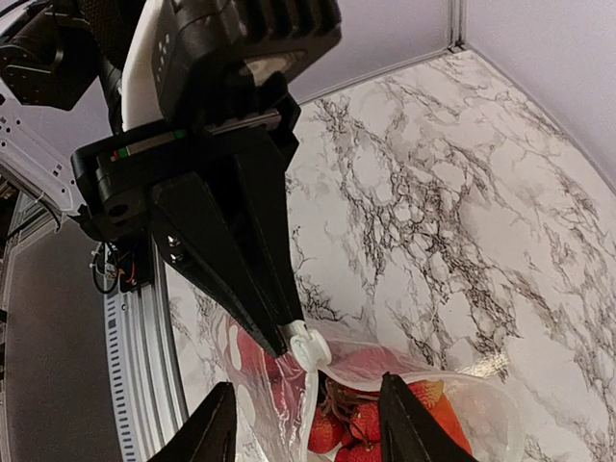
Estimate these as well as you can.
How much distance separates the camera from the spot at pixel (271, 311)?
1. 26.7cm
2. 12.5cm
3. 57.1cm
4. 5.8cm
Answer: 2
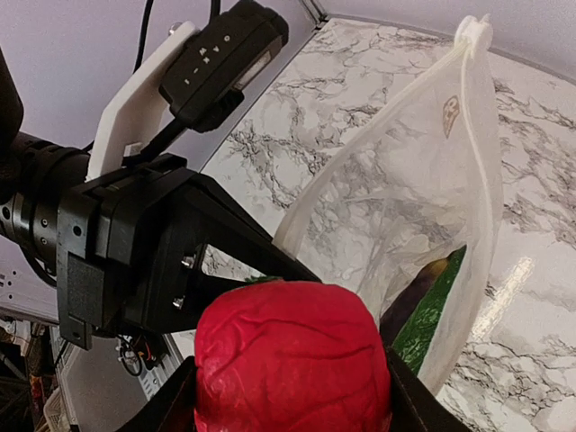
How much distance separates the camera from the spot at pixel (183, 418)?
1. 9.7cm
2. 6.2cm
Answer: 2
